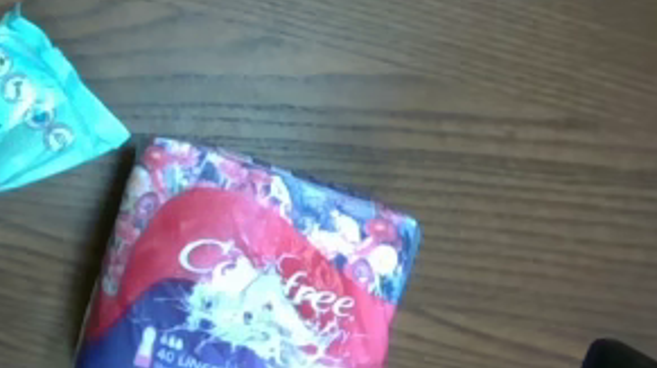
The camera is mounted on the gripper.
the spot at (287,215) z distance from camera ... 32 centimeters
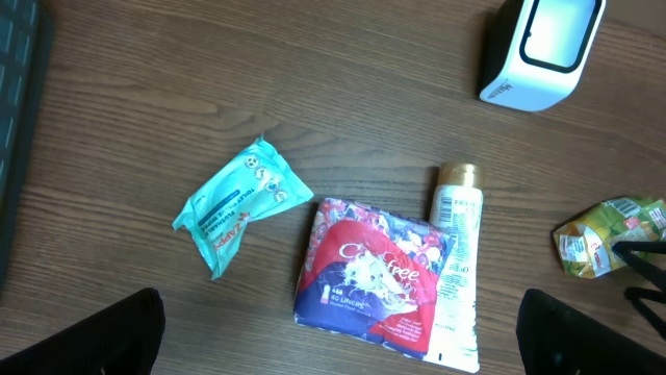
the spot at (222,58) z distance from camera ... 36 centimeters
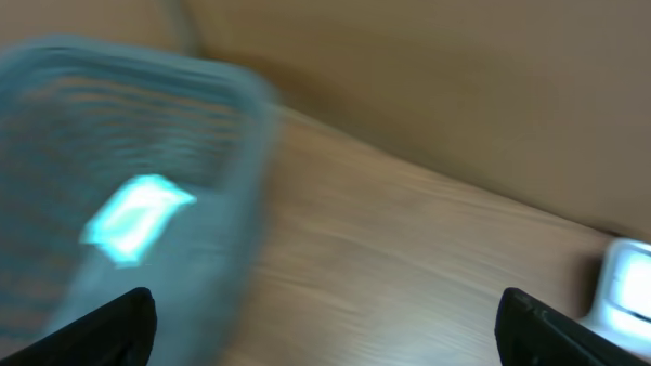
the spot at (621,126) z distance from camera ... 40 centimeters
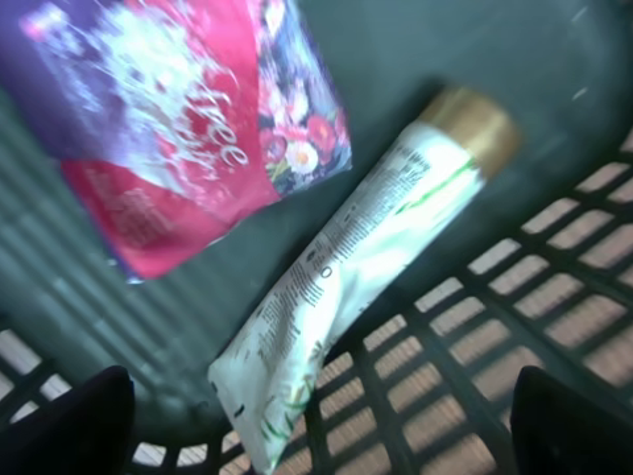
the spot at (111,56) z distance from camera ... 15 centimeters
